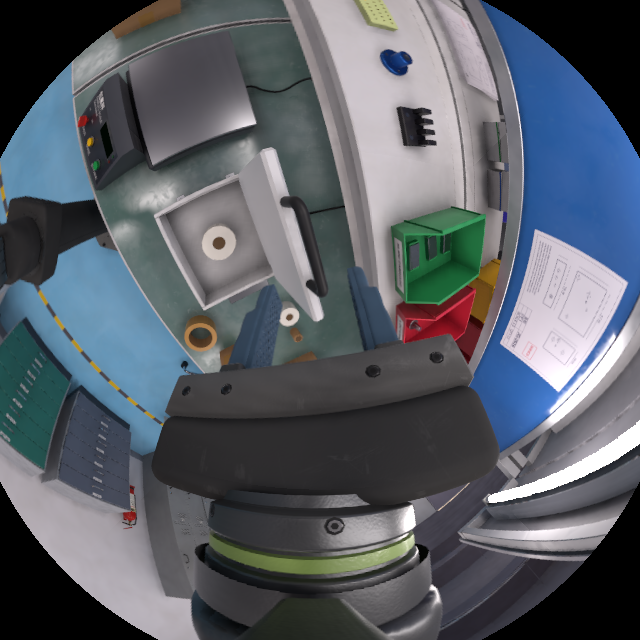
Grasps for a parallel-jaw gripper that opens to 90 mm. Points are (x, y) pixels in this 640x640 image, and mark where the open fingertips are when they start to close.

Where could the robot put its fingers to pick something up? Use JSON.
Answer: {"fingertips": [[410, 103], [416, 151]]}

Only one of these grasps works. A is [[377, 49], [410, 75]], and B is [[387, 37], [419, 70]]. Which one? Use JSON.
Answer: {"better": "A", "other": "misses"}

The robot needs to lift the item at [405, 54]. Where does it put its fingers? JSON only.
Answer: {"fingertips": [[381, 46], [405, 77]]}

